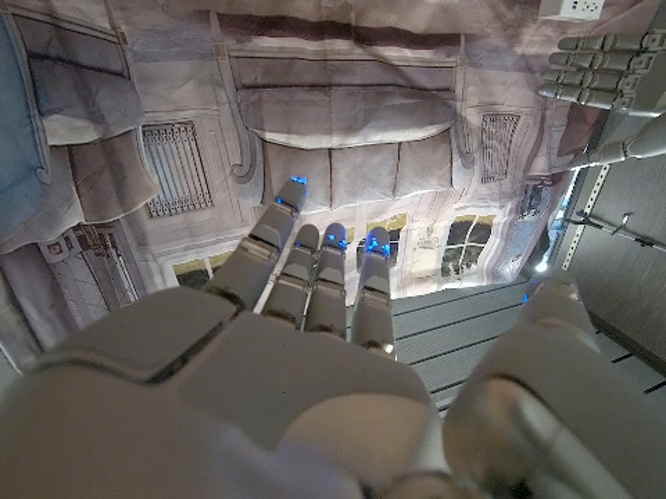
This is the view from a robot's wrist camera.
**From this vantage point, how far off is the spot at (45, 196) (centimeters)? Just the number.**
69.9

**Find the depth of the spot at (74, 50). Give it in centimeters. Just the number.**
61.1

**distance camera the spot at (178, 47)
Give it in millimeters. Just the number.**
650

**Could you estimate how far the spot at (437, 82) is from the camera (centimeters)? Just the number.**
79.7

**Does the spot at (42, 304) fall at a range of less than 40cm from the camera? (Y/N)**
N

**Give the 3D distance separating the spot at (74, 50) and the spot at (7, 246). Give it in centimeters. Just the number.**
37.5

